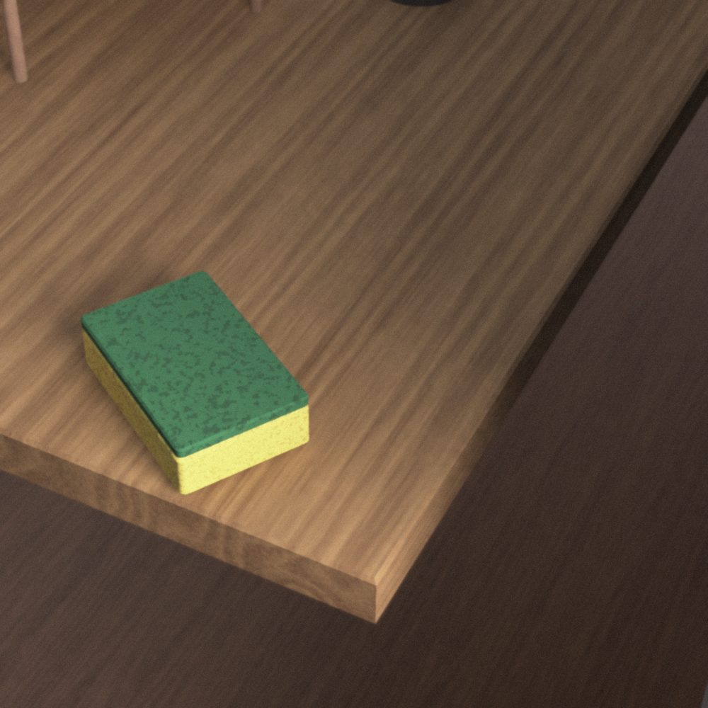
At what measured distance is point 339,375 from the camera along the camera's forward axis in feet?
2.690

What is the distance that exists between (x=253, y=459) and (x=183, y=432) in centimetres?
3.9

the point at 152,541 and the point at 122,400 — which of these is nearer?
the point at 122,400

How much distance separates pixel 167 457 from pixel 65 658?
0.991 m

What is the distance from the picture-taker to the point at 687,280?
2.108m

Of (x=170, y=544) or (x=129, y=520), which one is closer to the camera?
(x=129, y=520)

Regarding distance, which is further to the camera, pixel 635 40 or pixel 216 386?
pixel 635 40

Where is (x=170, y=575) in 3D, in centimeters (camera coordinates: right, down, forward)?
(-18.6, 22.6, 177.2)

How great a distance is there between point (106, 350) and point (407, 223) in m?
0.192

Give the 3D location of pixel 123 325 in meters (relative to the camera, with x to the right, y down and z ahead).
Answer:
(-0.106, -0.013, 0.800)

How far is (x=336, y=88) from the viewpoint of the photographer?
989 mm

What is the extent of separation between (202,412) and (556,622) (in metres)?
1.037

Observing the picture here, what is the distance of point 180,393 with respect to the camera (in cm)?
76.8

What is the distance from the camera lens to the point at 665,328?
2046 mm

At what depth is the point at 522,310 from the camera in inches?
33.61

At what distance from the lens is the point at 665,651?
1.707 metres

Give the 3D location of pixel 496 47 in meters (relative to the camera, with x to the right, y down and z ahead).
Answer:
(0.084, -0.180, 1.021)

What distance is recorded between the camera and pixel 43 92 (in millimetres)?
985

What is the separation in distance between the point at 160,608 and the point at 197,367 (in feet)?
3.283

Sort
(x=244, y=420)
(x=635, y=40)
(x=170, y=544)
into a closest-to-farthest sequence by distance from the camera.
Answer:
(x=244, y=420), (x=635, y=40), (x=170, y=544)

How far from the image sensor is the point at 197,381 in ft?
2.538

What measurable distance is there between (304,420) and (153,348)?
77 millimetres

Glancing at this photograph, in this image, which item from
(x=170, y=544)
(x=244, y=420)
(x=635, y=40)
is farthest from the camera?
(x=170, y=544)
